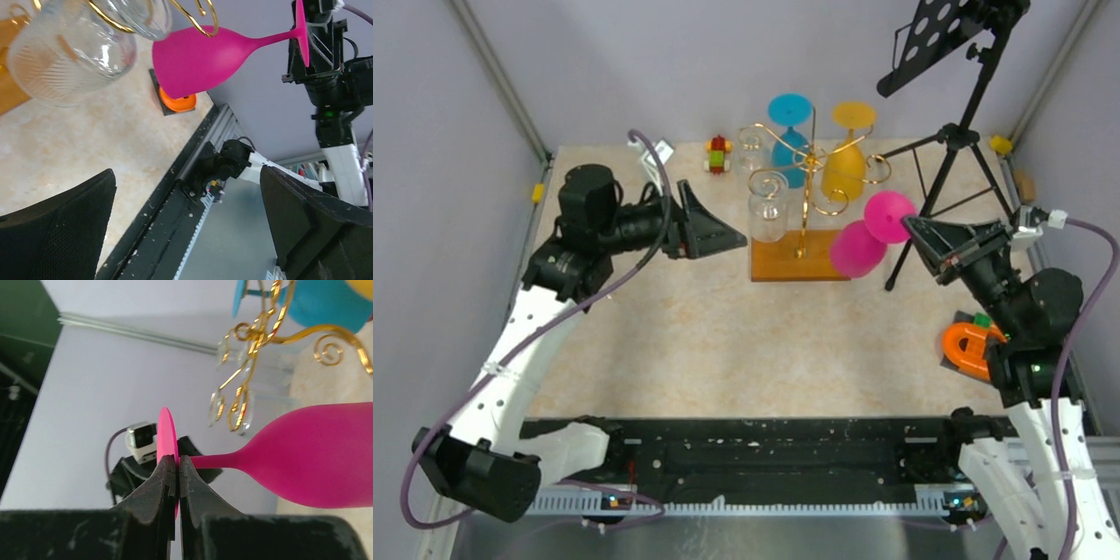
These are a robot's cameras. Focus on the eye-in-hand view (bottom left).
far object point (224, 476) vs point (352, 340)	point (224, 476)
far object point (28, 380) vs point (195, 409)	point (28, 380)
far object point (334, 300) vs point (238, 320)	point (238, 320)
